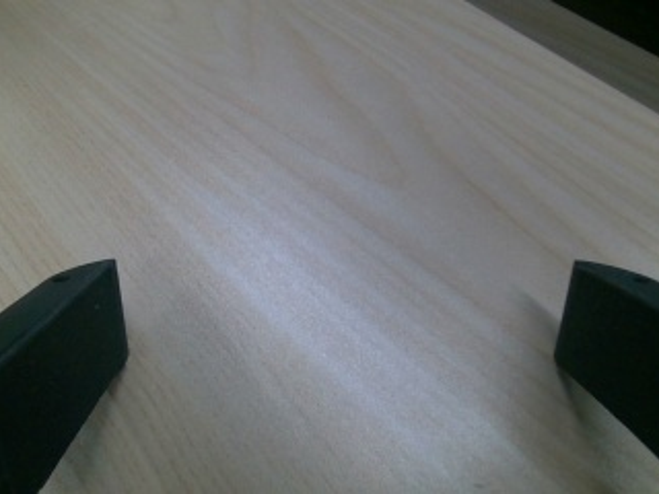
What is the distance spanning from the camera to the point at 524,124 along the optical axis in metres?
0.167

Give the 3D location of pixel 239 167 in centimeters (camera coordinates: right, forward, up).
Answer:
(-3.0, 14.8, 2.6)

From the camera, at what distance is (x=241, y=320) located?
0.402ft

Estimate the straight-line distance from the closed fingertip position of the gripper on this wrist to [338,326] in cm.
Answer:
1.9

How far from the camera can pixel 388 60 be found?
0.587 feet

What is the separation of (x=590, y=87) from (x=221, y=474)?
18.6cm

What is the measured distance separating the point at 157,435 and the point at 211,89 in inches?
4.72

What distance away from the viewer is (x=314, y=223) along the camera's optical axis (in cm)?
14.0

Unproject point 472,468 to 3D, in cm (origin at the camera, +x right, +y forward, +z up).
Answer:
(3.4, 11.0, -5.3)

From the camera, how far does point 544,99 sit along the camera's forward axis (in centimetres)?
17.4

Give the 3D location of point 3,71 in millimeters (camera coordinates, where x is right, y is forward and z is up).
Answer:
(-125, 162, 67)

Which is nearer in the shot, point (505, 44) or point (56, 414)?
point (56, 414)

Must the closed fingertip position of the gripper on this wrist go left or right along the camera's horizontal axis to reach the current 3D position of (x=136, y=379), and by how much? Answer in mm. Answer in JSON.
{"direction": "left", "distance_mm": 42}

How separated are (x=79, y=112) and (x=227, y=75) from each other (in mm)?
55

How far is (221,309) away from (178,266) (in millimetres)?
19

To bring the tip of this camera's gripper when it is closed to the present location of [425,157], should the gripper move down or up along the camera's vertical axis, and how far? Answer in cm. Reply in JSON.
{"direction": "up", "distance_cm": 3.7}

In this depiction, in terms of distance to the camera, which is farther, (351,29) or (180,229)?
(351,29)

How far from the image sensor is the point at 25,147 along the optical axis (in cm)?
14.5

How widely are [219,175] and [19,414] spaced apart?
9.9 centimetres

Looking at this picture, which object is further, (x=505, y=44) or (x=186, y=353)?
(x=505, y=44)

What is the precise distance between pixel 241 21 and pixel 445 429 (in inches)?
6.69

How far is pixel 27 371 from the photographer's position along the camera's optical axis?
60 mm

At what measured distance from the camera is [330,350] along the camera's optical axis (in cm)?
12.1

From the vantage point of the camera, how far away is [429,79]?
0.175 m

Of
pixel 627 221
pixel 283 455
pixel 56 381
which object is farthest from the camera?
pixel 627 221

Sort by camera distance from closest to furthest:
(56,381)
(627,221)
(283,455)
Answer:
(56,381) → (283,455) → (627,221)

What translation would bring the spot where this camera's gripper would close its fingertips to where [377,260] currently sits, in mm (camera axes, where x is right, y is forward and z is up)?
(13, 23, 2)
